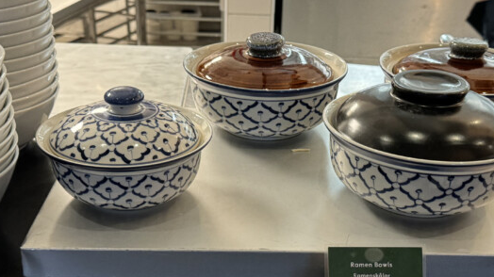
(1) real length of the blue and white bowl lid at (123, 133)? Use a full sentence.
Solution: The estimate for the length of the blue and white bowl lid at (123, 133) is 0.173 m.
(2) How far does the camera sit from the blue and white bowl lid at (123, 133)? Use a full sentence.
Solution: The z-distance from the camera to the blue and white bowl lid at (123, 133) is 0.868 m.
